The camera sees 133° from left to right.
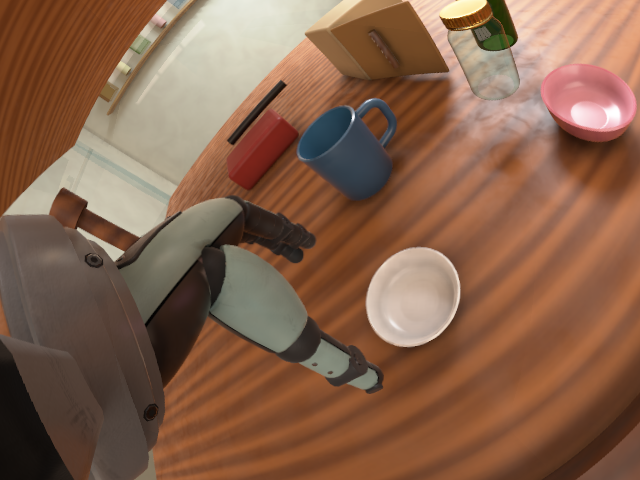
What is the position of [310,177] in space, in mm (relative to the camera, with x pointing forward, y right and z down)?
(418, -15, -97)

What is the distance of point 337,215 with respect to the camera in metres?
0.338

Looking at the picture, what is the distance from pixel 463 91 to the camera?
0.281 m

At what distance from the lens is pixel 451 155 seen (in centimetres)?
25.9

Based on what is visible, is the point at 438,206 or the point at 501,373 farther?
the point at 438,206

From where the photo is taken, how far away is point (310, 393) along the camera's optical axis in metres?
0.247

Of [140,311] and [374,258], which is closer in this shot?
[140,311]

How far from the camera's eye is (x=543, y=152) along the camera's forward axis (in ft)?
0.610

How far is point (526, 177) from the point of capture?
192 millimetres

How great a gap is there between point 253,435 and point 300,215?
0.301 metres

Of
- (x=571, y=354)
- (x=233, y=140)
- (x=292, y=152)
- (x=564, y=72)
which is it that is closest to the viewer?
(x=571, y=354)

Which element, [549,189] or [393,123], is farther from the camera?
[393,123]

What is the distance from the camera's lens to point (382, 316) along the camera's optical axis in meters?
0.222

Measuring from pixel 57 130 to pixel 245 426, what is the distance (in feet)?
3.245

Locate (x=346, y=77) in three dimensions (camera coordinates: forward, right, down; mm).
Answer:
(510, 56, -343)

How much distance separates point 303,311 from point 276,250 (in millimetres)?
95

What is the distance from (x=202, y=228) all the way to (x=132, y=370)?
0.171ft

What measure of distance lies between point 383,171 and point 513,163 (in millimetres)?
140

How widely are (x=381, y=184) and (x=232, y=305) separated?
0.257 meters

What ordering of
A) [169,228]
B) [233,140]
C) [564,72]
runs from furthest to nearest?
[233,140]
[564,72]
[169,228]

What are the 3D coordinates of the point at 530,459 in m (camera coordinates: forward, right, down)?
(0.102, 0.140, 0.146)

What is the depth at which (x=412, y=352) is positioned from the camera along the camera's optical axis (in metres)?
0.203

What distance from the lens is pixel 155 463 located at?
0.378m
